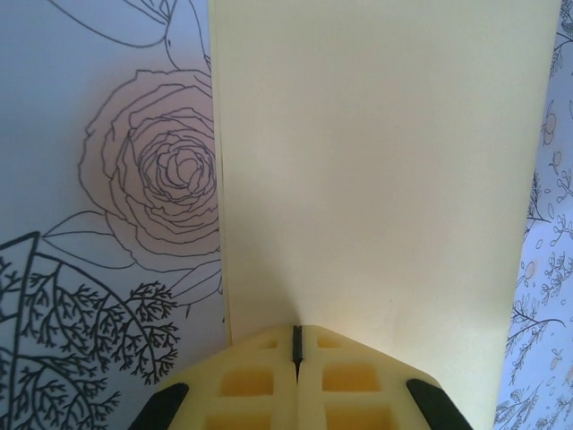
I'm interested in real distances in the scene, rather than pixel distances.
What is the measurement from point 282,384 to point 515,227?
5.45 inches

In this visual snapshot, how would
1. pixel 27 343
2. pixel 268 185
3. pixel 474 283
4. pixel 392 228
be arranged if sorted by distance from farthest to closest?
pixel 474 283
pixel 392 228
pixel 268 185
pixel 27 343

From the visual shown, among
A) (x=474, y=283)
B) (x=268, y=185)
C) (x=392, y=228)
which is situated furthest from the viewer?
(x=474, y=283)

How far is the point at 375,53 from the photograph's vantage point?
3.60 inches

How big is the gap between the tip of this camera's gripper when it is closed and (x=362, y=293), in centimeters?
2.6

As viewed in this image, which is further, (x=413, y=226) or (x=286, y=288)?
(x=413, y=226)

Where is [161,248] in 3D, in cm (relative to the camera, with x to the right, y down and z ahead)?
(-2.6, 0.7, 7.2)

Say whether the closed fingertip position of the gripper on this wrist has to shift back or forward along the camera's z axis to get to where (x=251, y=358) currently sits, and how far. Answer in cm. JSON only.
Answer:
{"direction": "back", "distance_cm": 2.2}

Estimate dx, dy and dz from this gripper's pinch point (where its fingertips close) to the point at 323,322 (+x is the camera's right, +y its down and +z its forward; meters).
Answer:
(0.008, -0.004, 0.005)

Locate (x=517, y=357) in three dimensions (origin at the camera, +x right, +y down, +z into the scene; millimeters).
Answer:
(119, 75, 181)

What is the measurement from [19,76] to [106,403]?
63 mm

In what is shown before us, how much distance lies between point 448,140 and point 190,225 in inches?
3.48

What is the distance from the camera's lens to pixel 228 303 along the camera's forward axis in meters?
0.082

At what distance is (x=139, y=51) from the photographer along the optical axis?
6.3 cm

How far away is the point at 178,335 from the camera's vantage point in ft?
0.253

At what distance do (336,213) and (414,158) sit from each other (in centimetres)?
3.3

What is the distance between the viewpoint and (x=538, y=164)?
0.504 feet

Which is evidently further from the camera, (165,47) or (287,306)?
(287,306)

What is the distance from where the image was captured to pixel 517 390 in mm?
189

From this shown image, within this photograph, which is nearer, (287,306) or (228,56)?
(228,56)

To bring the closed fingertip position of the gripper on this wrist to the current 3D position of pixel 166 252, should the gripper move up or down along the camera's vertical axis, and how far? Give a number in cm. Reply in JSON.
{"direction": "up", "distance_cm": 2.7}

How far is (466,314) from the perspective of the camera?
145mm

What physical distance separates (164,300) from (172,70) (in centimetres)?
4.7

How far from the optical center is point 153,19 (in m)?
0.063

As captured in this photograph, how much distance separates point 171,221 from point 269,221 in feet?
0.076

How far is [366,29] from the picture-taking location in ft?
0.290

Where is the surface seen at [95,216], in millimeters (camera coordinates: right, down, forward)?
(-36, 0, 64)
